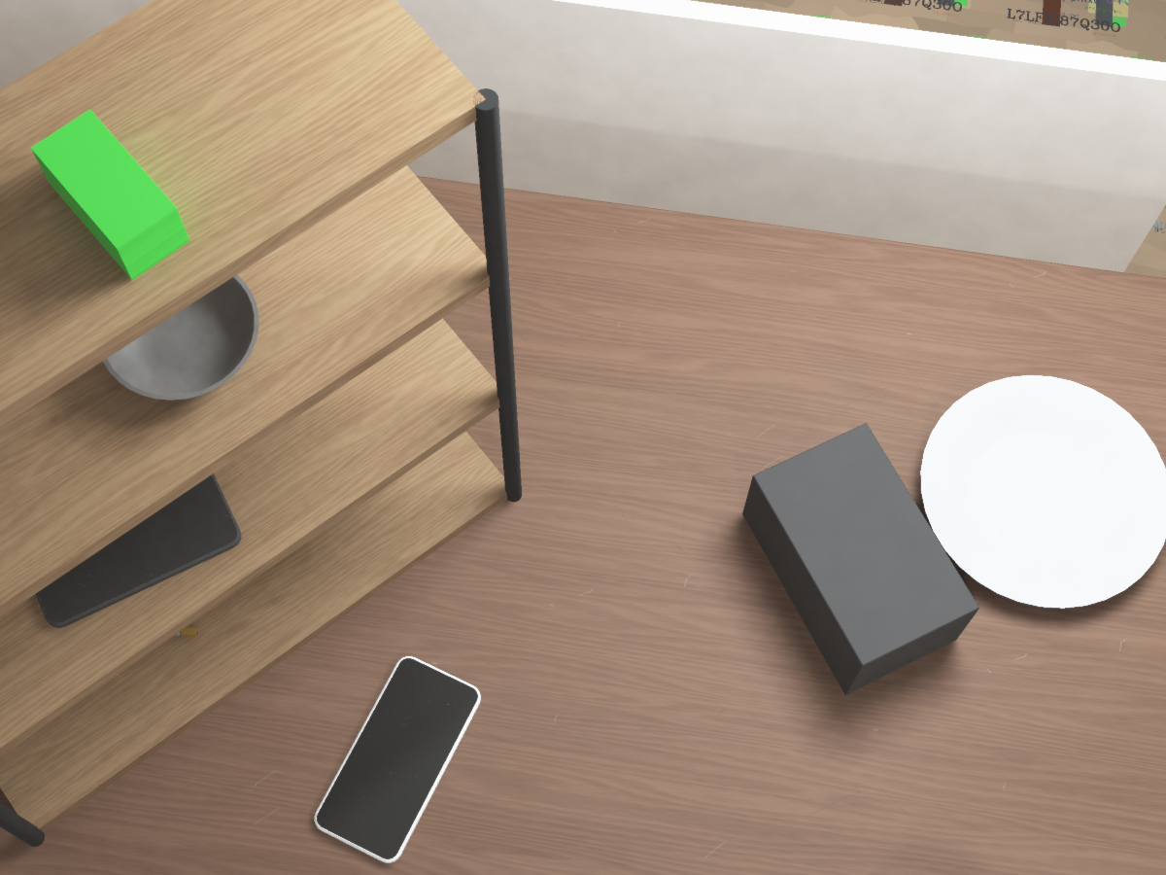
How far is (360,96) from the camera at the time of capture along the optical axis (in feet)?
3.128

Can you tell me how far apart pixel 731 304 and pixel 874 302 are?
0.441 ft

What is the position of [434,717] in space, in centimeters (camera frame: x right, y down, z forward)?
(-12.3, 23.3, 141.7)

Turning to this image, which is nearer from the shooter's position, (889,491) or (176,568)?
(176,568)

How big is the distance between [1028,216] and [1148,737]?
617 millimetres

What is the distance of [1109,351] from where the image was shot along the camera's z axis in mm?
1569

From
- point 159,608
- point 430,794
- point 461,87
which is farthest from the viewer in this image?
point 430,794

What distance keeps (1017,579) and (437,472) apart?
0.512 m

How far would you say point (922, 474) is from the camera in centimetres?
149.1

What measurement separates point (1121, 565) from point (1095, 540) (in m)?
0.034

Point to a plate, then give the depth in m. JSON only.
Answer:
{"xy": [1045, 491], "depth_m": 1.509}

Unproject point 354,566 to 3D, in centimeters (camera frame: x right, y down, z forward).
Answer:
(-19.7, 11.1, 146.3)

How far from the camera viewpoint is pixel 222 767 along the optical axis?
140.7 cm

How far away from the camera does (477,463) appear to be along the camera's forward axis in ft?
4.930

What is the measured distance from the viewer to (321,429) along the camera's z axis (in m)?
1.300

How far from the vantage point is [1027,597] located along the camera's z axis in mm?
1450

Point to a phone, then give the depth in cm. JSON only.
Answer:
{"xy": [397, 759], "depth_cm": 140.3}

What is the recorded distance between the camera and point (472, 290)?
44.56 inches

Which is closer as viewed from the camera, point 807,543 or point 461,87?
point 461,87
